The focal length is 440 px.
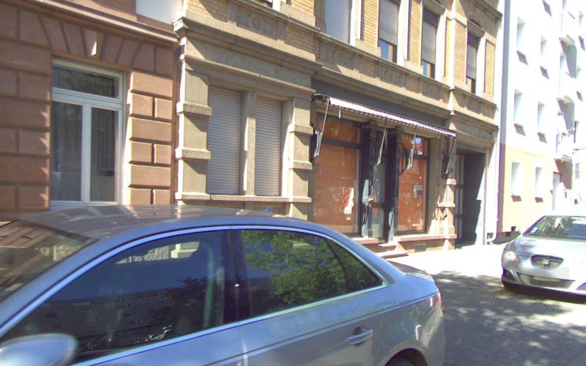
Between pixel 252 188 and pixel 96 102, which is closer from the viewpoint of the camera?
pixel 96 102

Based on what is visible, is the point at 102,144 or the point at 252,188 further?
the point at 252,188

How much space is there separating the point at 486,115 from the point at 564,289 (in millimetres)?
10124

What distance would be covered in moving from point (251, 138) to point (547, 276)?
5639 millimetres

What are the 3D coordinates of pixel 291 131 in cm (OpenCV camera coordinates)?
(-7, -108, 973)

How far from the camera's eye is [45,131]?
6.08 metres

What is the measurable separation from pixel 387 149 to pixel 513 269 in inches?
235

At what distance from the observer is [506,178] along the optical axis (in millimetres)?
18013

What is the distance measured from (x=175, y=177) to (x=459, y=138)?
434 inches

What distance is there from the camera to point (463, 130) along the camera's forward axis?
50.2 feet

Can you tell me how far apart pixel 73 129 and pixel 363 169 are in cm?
759

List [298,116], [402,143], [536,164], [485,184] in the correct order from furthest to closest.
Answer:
[536,164], [485,184], [402,143], [298,116]

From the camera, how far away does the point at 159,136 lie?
7428 millimetres

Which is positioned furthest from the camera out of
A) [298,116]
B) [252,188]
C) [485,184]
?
[485,184]

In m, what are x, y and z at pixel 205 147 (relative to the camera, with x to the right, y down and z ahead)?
(-1.61, -0.63, 8.03)

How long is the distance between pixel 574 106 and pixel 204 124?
2310 centimetres

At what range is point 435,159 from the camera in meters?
14.8

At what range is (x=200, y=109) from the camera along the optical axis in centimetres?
786

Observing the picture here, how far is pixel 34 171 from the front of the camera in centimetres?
600

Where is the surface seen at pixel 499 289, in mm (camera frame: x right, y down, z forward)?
(3603, 1817, 8053)

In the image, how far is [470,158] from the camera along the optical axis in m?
17.6

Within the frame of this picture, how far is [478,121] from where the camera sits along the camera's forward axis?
16147mm

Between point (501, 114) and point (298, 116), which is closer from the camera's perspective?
point (298, 116)
